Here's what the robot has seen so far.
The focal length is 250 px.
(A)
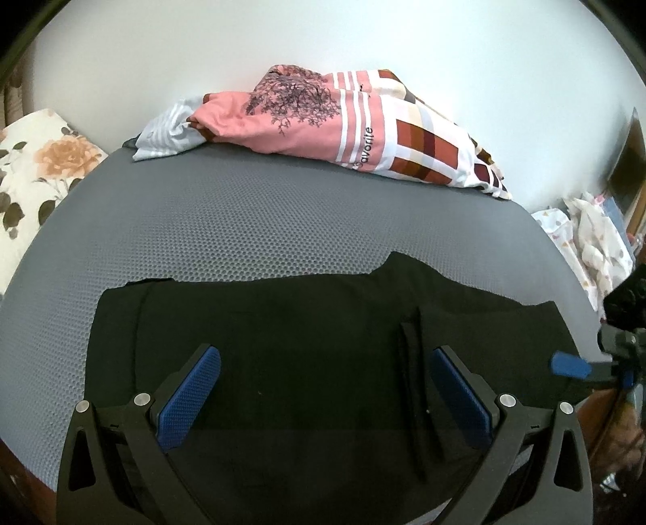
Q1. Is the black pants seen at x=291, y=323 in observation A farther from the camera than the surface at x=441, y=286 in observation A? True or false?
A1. False.

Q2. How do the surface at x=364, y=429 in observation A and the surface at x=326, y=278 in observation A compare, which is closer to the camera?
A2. The surface at x=364, y=429 in observation A.

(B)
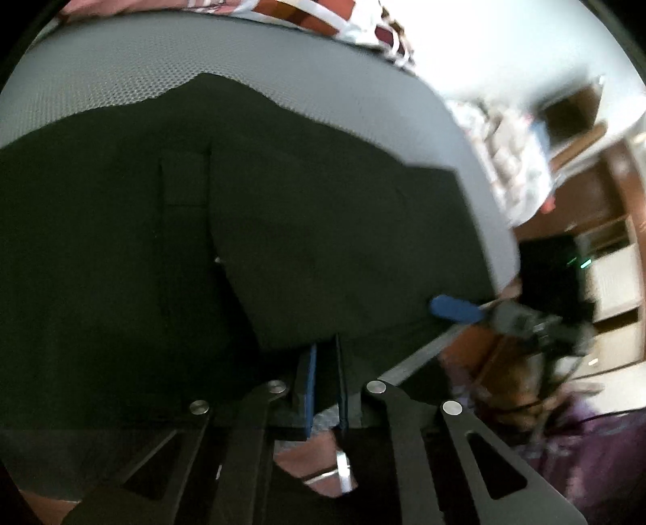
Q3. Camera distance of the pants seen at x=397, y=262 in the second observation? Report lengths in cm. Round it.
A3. About 18cm.

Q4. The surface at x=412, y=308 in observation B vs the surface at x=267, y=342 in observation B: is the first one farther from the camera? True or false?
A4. True.

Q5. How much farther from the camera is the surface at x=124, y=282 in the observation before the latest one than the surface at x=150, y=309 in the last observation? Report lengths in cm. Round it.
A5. 9cm.

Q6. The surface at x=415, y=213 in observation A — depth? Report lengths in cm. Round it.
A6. About 37cm.

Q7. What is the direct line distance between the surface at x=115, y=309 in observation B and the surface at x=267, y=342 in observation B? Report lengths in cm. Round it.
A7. About 8cm.

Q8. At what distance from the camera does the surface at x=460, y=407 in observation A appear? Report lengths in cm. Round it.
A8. About 8cm.

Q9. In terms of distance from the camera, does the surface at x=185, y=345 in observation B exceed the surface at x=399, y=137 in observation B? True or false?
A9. False.

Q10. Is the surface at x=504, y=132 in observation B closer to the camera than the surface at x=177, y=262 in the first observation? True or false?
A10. False.

